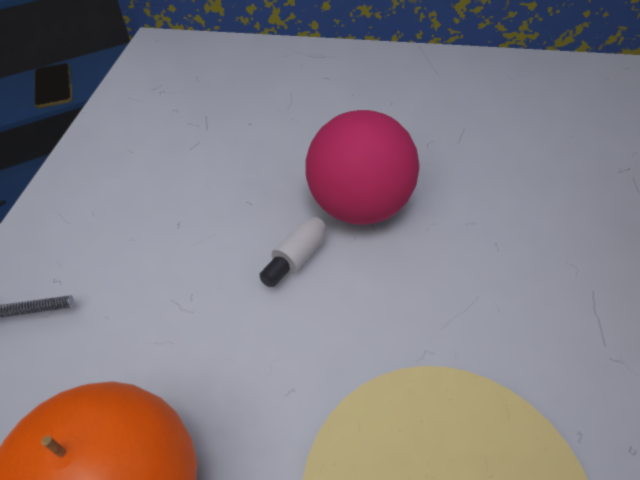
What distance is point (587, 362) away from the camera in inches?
8.62

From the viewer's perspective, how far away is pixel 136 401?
0.526 ft

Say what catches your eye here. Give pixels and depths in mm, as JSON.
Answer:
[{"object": "plug", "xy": [294, 250], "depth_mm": 242}, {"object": "ball", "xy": [362, 167], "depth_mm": 230}]

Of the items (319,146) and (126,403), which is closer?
(126,403)

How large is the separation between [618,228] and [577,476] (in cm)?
13.7

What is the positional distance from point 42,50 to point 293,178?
6.013 ft

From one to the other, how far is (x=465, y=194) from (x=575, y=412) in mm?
125

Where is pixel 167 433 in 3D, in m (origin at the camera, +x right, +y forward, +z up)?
(-0.047, 0.158, -0.059)

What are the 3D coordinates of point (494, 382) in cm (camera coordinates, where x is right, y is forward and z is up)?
(7.1, 20.9, -5.8)

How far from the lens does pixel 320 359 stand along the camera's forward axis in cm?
22.1

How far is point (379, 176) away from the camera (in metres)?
0.231

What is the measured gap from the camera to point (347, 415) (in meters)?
0.201

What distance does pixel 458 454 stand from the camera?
0.191m

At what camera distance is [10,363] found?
222 millimetres

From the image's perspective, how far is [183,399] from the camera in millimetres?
211

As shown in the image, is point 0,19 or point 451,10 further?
point 0,19

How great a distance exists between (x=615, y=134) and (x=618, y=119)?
17mm

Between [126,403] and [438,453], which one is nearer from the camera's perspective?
[126,403]
